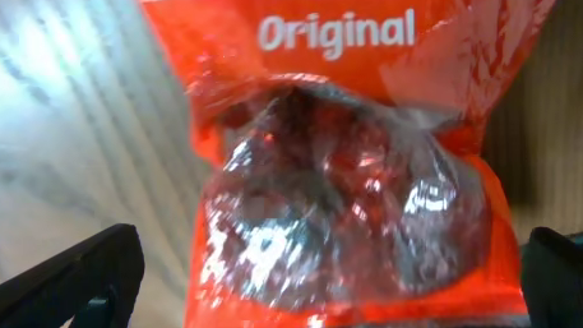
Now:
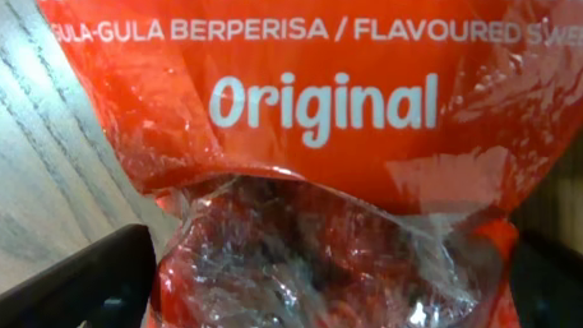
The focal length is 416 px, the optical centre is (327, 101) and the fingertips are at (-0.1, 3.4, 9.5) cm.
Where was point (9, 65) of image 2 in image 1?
[68, 26]
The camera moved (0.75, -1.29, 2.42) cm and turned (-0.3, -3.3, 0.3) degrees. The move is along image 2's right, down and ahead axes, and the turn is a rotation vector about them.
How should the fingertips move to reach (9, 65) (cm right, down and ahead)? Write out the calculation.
In image 1: (68, 26)
Lens distortion: small
With the camera's turn undone = (68, 26) rotated by (0.3, 3.3, -0.3) degrees = (100, 28)
Shift in x = 100 - 9 = 91 px
Pixels from centre = 100 - 327 = -227 px
Depth = (focal length * move right - pixels from centre * move ahead) / shift = (416 * 0.75 - (-227) * 2.42) / 91 = (312 - (-549.34)) / 91 = 861.34 / 91 = 9.5 cm
Right of the camera = (x - centre x) * depth / focal length = (9 - 327) * 9.5 / 416 = -7.3 cm
Down from the camera = (y - centre y) * depth / focal length = (65 - 101) * 9.5 / 416 = -0.8 cm
From the fingertips = (right, down, depth) - fingertips = (-7.3, -0.8, 9.5) - (-0.1, 3.4, 9.5) = (-7.2, -4.2, 0.0) cm
Between the fingers? no
